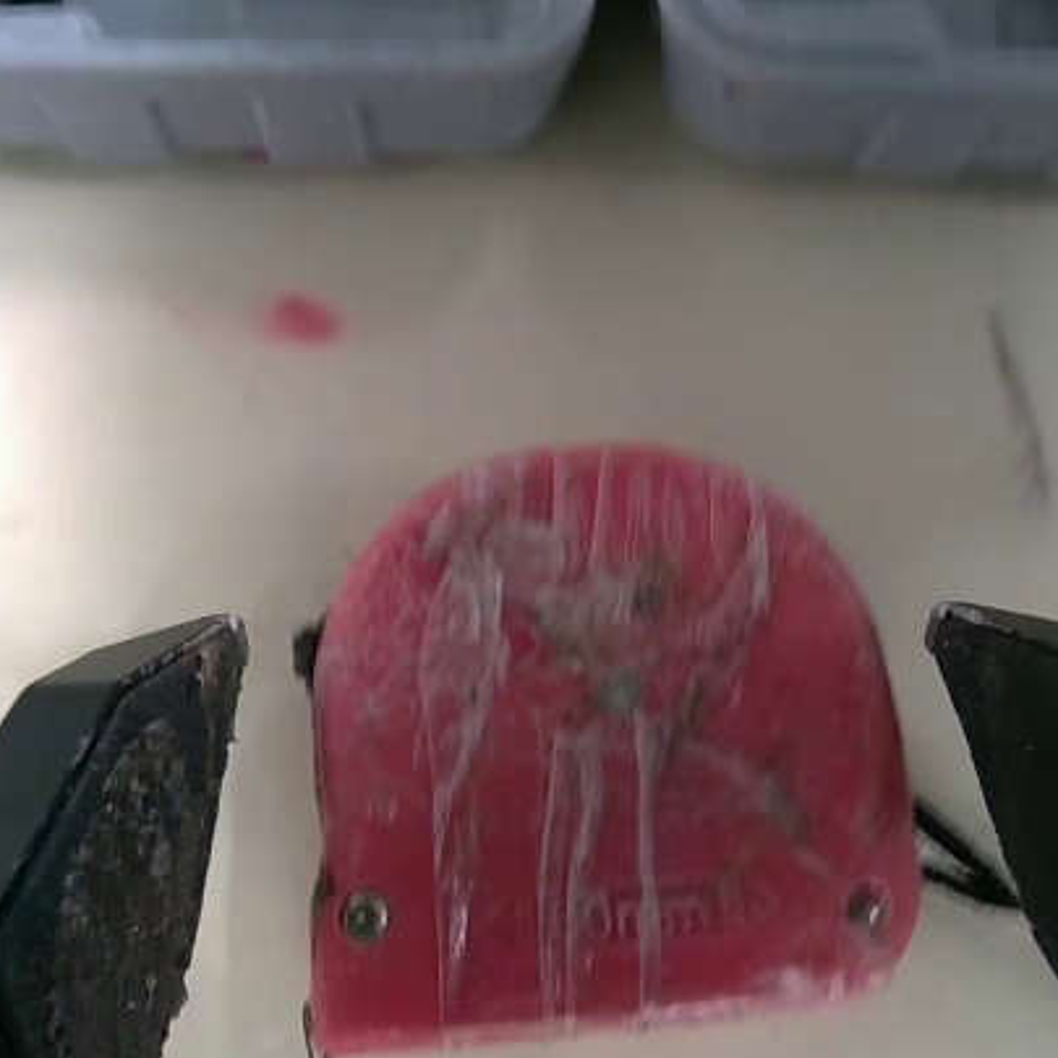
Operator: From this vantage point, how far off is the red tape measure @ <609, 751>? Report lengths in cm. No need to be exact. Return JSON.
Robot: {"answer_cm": 9}
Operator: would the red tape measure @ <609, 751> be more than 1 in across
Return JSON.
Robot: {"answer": true}
